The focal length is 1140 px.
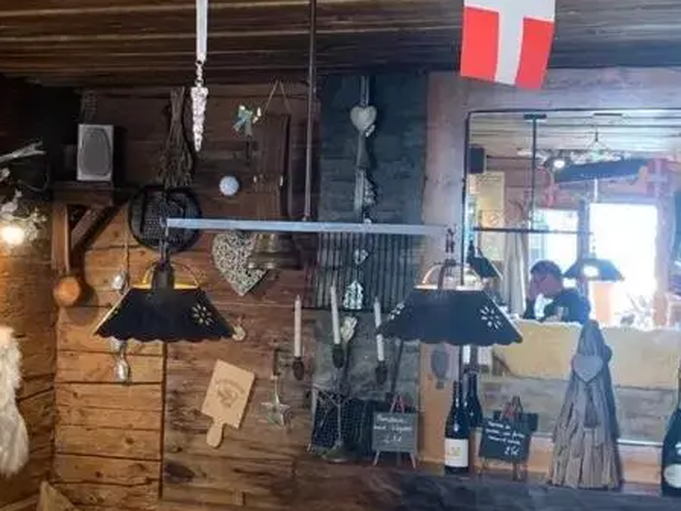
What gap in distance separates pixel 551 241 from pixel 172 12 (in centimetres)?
174

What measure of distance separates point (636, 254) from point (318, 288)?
118 cm

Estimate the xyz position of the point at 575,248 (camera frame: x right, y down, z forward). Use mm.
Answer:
(848, -25, 4199)

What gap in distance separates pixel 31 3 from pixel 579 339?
223 cm

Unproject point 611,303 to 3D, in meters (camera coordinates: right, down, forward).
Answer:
(0.97, 0.17, 4.14)

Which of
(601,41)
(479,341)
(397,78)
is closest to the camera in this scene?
(479,341)

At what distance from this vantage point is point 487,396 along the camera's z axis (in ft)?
13.9

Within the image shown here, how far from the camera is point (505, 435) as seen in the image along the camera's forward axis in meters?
4.14

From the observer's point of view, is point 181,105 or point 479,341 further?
point 181,105

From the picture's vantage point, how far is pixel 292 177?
457 centimetres

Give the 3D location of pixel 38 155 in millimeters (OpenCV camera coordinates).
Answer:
(-1253, -413, 4668)

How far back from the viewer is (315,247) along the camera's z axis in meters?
4.54

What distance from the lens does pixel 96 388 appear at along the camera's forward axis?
4.94 metres

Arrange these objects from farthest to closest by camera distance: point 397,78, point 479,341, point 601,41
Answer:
point 397,78
point 601,41
point 479,341

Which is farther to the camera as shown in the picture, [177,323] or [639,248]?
[639,248]

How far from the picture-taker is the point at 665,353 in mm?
4063

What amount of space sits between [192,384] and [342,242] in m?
0.98

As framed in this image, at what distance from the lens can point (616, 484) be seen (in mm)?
3943

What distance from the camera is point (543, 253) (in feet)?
13.9

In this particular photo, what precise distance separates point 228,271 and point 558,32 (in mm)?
1816

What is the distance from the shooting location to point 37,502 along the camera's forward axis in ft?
15.8

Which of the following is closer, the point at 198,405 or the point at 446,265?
the point at 446,265

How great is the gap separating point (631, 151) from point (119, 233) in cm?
215
